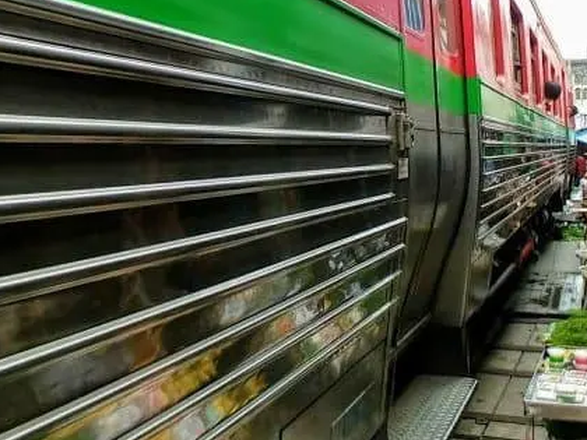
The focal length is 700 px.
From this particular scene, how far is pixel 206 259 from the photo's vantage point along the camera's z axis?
1.58m

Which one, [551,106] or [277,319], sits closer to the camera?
[277,319]

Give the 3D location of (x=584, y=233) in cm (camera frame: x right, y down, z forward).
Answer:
(492, 24, 1141)

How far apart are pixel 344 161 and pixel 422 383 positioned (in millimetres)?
2667

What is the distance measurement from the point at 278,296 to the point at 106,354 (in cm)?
68

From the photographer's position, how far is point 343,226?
233cm

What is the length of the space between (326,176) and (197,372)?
2.69 feet

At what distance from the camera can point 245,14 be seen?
1.74 m

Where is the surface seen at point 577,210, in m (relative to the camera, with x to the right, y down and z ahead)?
(5.01, -0.17, 11.90)

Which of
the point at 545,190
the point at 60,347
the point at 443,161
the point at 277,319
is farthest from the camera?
the point at 545,190

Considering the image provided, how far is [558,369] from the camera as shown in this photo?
429 cm

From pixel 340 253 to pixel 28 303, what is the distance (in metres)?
1.30

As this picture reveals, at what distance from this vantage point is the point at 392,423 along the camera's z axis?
3785 millimetres

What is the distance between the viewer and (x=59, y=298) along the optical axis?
1189mm

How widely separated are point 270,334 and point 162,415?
0.48m

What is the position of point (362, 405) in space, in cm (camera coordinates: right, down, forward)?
(26, 70, 263)

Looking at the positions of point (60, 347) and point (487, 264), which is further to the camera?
point (487, 264)

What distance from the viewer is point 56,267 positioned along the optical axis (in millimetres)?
1167

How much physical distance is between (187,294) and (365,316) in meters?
1.18

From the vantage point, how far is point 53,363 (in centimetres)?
117

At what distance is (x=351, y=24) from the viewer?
2.43 metres

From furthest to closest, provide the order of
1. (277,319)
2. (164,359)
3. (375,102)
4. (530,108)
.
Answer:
(530,108) > (375,102) > (277,319) > (164,359)

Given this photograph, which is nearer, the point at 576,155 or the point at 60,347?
the point at 60,347
